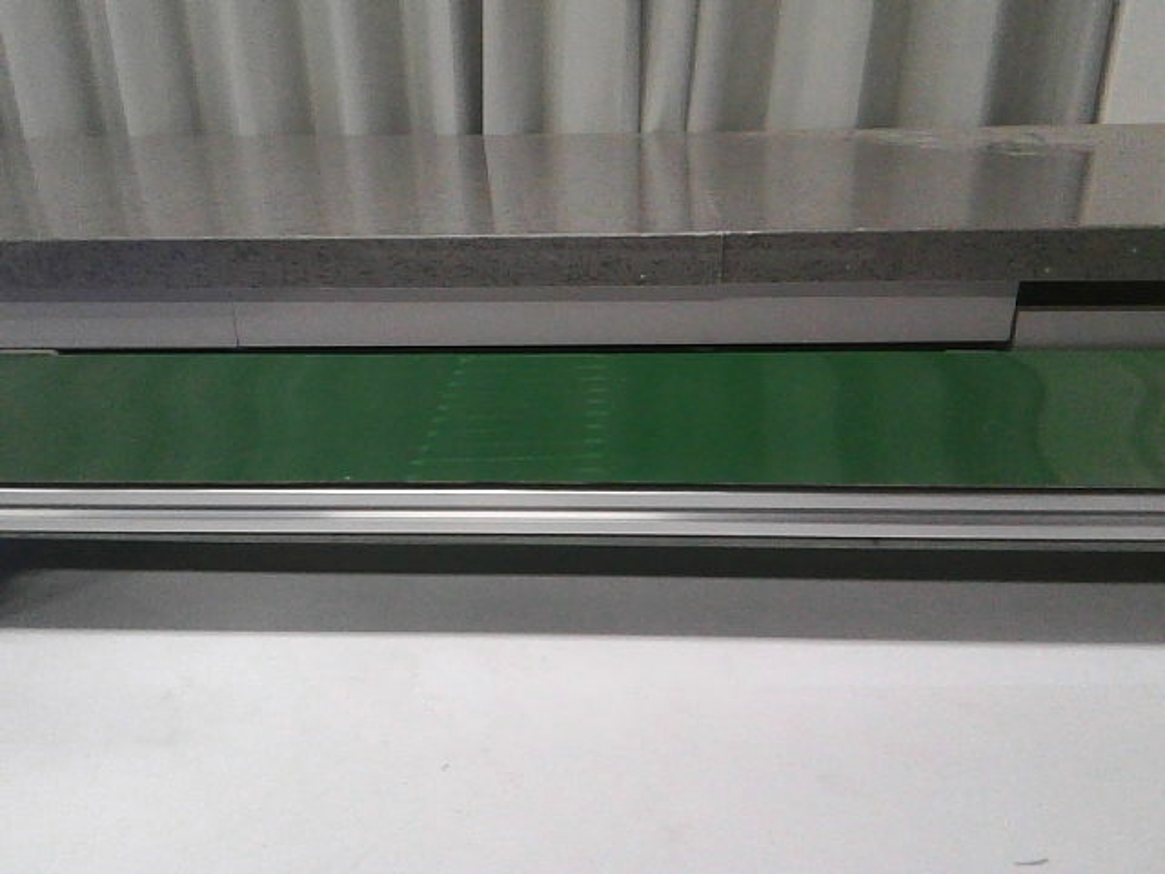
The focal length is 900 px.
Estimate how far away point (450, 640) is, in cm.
37.5
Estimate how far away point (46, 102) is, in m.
1.257
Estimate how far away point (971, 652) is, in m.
0.361
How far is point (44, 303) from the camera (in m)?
0.697
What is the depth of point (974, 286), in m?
0.669
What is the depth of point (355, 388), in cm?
44.9
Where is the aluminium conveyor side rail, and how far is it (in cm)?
(459, 514), 36.7 cm
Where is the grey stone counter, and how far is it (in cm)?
(1085, 204), 120.3 cm
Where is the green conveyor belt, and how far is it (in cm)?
(931, 419), 40.4 cm
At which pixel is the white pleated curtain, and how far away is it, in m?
(70, 68), 1.270 m
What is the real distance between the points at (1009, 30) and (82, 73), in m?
1.313
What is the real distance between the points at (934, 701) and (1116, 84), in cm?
115.3
